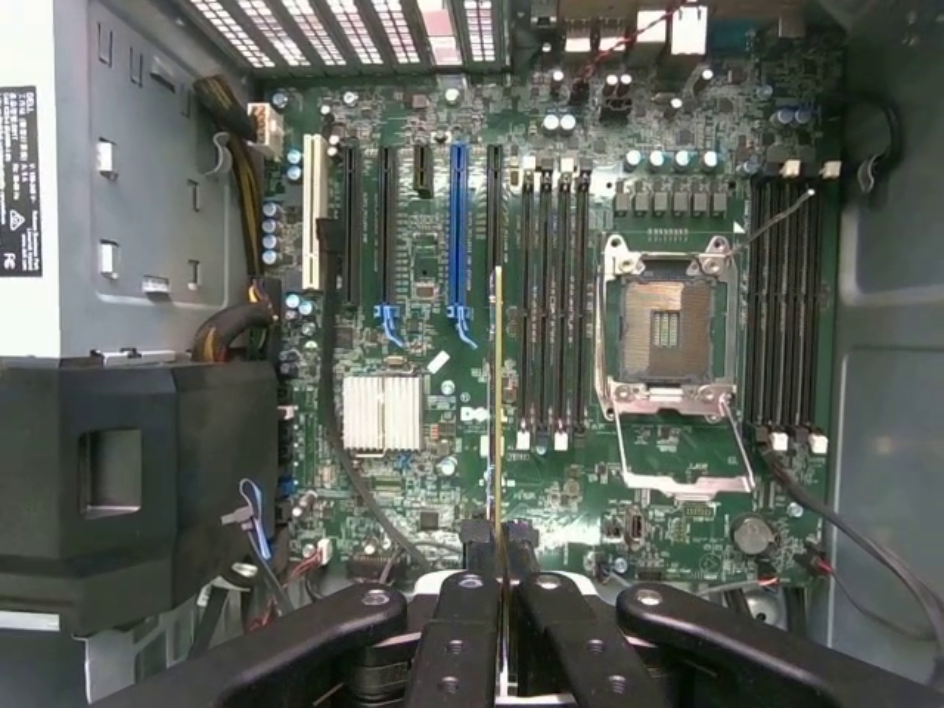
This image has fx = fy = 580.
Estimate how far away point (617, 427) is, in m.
0.31
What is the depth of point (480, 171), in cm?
32.7
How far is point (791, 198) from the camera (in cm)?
31.1
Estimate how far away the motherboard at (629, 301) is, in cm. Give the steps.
Physical span: about 30.3 cm
Opposite edges: (286, 295), (832, 306)
Apparent span = sqrt((832 - 286)^2 + (306 - 295)^2) = 546 px
Distance = focal length * physical span / apparent span = 580 * 30.3 / 546 = 32.2 cm
